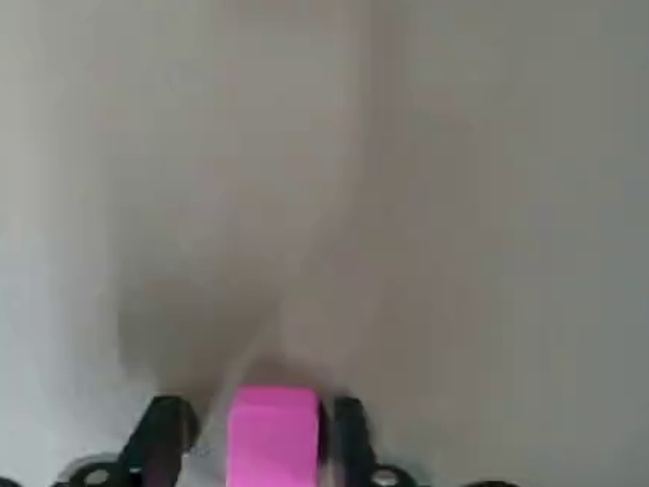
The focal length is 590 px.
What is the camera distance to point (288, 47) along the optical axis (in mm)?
140

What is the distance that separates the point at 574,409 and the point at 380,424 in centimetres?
5.0

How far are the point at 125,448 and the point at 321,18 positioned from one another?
10.6 centimetres

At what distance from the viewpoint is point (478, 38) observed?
14.0 cm

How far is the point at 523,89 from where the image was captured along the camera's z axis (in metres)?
0.14

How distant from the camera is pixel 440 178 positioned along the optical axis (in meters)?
0.15

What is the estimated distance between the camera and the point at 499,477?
0.16 metres

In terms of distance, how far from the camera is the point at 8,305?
0.15 meters

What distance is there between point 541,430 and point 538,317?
31 millimetres

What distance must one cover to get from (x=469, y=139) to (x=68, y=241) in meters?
0.10

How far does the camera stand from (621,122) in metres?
0.14

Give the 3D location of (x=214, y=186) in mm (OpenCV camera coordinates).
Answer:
(-28, -15, 147)

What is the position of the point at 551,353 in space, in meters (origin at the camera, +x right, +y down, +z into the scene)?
(0.058, 0.028, 0.153)

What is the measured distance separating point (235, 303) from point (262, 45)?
0.214ft

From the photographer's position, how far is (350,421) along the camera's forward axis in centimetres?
13.2

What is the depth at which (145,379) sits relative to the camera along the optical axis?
0.16 m

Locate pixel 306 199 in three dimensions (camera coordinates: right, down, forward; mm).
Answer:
(-5, -11, 147)

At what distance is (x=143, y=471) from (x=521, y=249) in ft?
0.33
